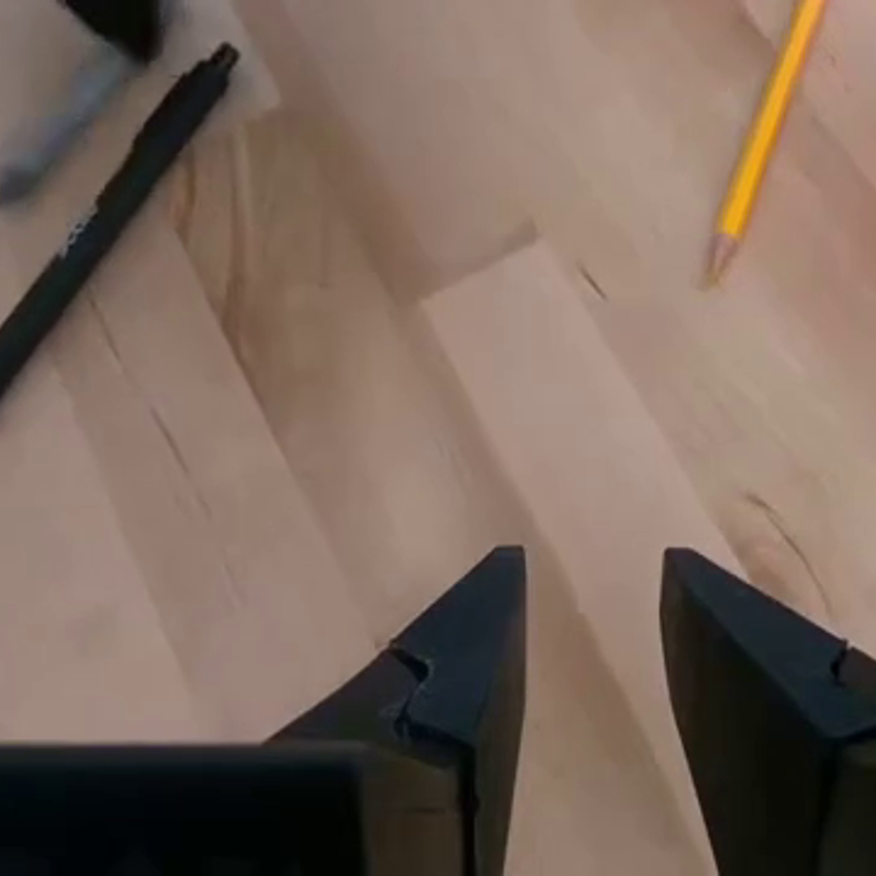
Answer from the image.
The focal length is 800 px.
how far do my fingers have to go to hit the yellow pencil, each way
Roughly is fine. Answer: 3 in to the right, 3 in up, 7 in forward
Tell me how to nudge the arm so it's aiming right at the black pen. Roughly is fine. Answer: 4 in to the left, 3 in up
How far must I push the gripper forward so the fingertips line up with the black pen? Roughly is fine. Answer: ~6 in
